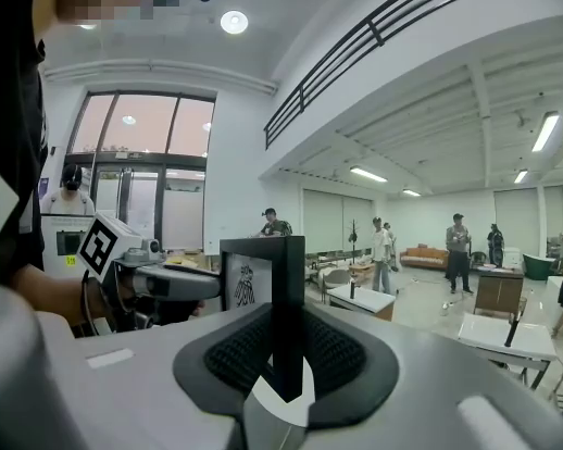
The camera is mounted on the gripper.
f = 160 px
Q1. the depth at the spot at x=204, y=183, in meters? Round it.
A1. The depth is 3.27 meters.

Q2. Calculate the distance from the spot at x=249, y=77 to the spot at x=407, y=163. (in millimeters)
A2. 4157 millimeters

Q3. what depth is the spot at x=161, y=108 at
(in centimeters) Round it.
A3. The camera is 286 centimeters from the spot at x=161, y=108.

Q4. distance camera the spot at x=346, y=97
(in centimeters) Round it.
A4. About 137 centimeters.

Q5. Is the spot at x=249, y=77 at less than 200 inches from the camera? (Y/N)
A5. Y

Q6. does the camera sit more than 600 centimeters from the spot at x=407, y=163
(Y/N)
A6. N

